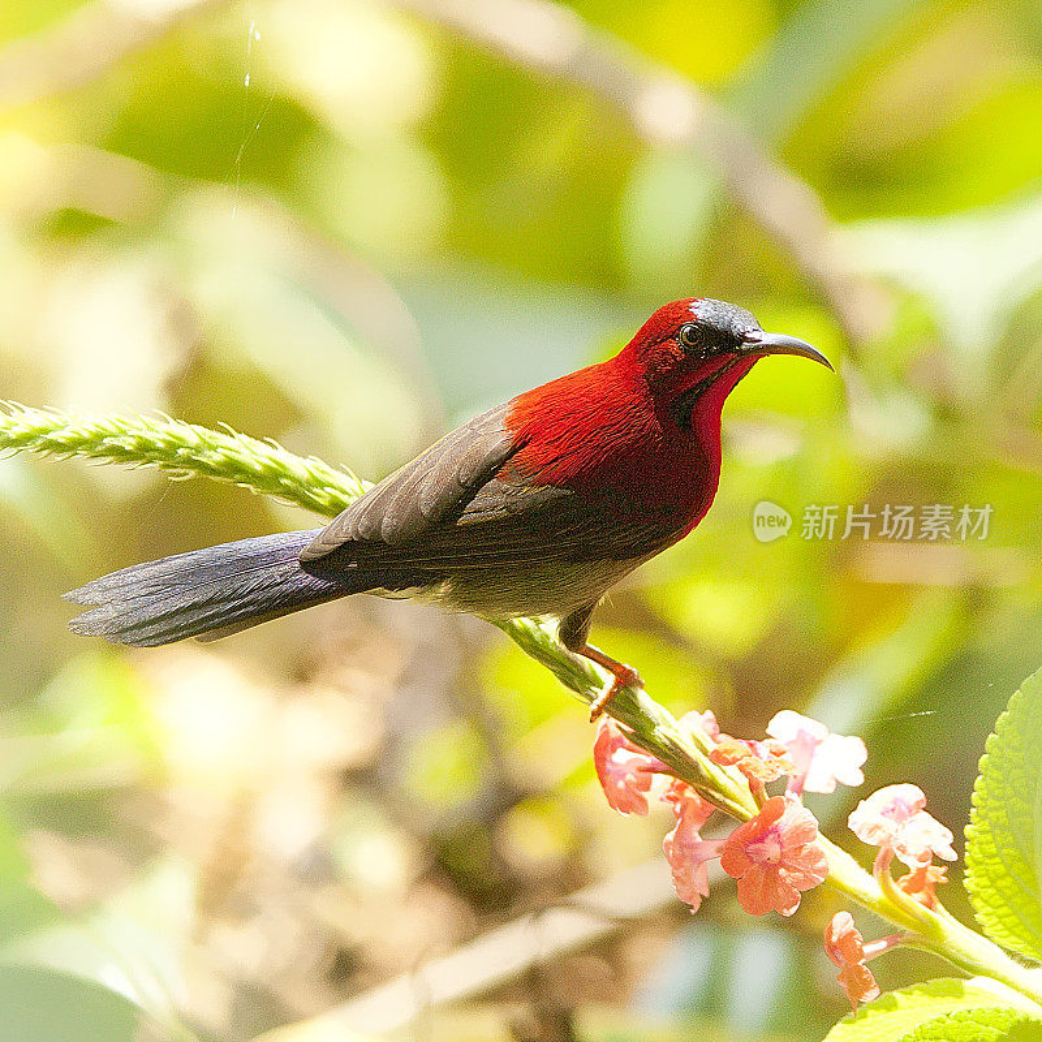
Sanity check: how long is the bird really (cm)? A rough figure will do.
11
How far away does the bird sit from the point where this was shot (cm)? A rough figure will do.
21
